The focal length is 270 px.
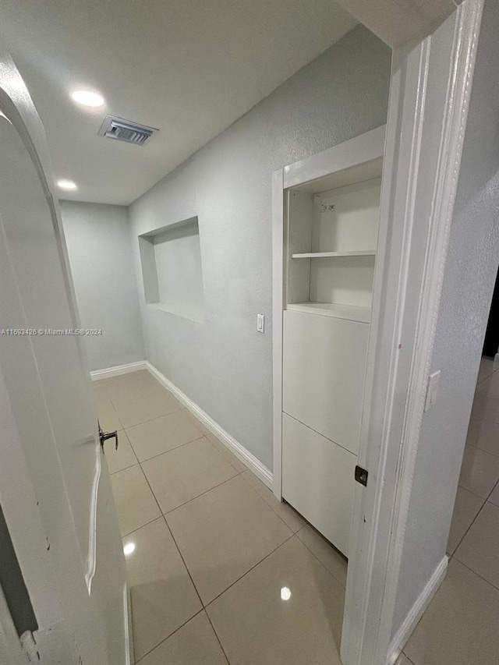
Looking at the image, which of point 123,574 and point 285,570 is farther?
point 285,570

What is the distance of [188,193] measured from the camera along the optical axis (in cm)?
221

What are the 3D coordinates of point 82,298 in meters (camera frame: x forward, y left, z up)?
(3.62, 2.27, 0.45)

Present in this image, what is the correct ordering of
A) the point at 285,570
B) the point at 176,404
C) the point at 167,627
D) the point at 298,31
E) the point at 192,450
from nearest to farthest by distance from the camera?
the point at 298,31, the point at 167,627, the point at 285,570, the point at 192,450, the point at 176,404

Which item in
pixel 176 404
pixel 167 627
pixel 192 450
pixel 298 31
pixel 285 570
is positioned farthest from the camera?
pixel 176 404

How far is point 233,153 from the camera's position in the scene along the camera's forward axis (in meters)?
1.66

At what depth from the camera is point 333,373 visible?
1.29 metres

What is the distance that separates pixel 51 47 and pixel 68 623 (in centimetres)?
178

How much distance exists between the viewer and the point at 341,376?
1254 millimetres

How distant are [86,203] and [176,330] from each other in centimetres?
211

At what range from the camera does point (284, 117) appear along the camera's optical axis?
4.29 ft

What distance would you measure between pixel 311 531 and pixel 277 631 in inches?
20.4

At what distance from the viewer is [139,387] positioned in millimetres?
3617

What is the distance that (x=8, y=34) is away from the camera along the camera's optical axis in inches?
39.5

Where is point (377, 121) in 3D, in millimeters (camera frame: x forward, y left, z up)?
(977, -469, 772)

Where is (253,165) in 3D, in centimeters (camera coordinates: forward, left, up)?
(153, -2, 95)

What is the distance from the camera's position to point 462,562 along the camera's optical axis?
1.40 meters

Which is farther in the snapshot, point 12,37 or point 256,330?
point 256,330

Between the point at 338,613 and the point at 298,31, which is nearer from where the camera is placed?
the point at 298,31

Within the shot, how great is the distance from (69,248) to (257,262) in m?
3.05

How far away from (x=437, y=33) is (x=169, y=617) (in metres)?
2.15

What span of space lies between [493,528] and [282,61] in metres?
2.69

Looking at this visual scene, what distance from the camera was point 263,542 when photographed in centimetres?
154
